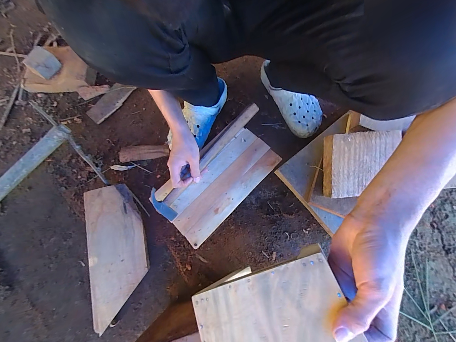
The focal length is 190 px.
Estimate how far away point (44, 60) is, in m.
0.610
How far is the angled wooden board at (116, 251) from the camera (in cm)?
50.3
